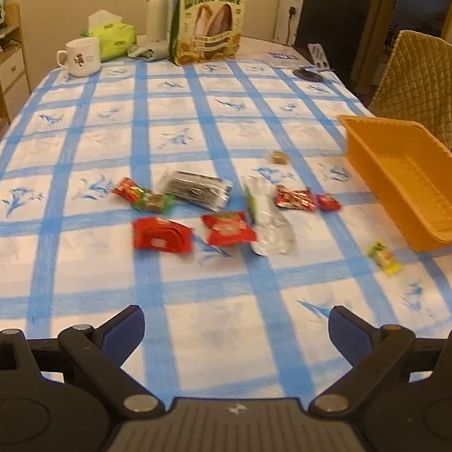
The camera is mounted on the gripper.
So which is further, the red packet at (154, 233) or the orange plastic tray?
The orange plastic tray
How long does the red packet at (154, 233) measure from end to end in centimetres?
About 6.5 centimetres
Checking: how far is the mug from my camera right now in centimetres?
About 61.7 centimetres
Estimate the red packet at (154, 233)'s real width, not how big it looks in the image. I need it in centimetres.
About 3.4 centimetres
